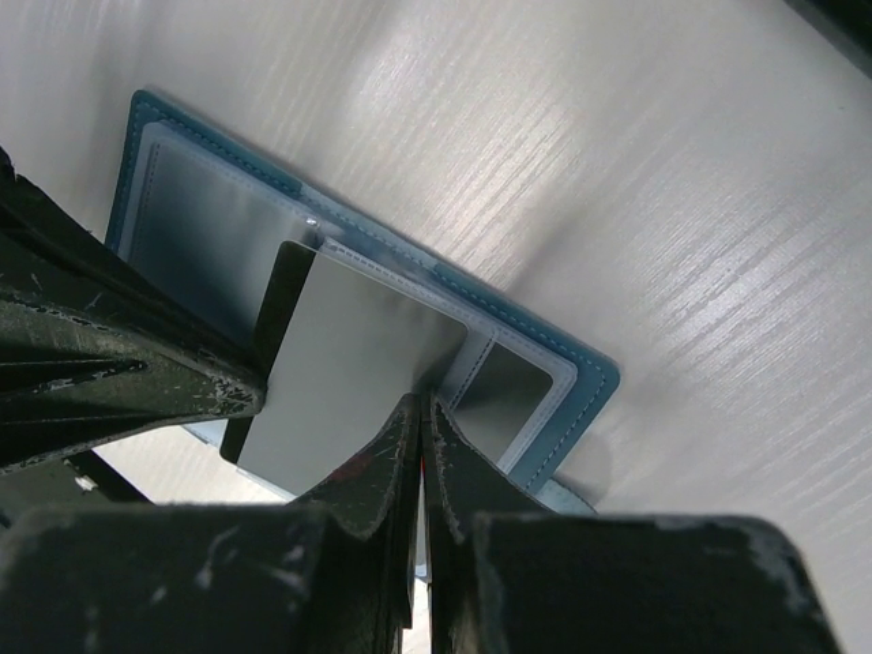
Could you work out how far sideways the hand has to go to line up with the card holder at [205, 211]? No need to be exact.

Left 6 cm

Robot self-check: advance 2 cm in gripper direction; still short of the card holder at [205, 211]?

Yes

